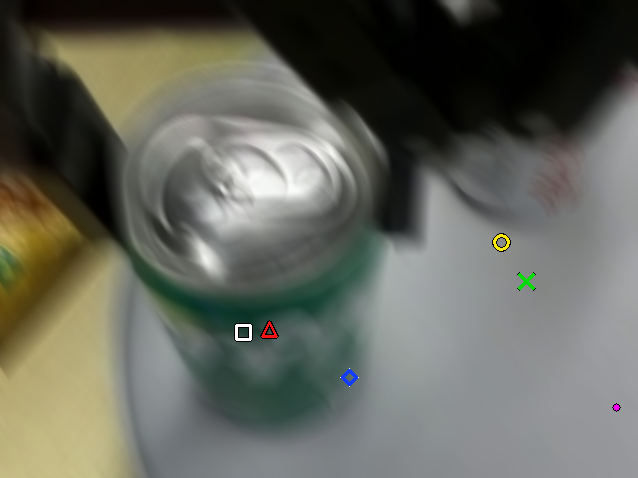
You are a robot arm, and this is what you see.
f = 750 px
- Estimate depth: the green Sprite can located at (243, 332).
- roughly 157 mm
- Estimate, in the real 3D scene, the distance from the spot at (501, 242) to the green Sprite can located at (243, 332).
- roughly 132 mm
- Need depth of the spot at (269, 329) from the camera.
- roughly 157 mm
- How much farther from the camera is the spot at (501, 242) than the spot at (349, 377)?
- roughly 40 mm
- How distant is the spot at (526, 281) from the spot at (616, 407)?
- roughly 52 mm
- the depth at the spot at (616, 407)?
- roughly 229 mm
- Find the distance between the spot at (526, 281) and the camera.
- roughly 252 mm
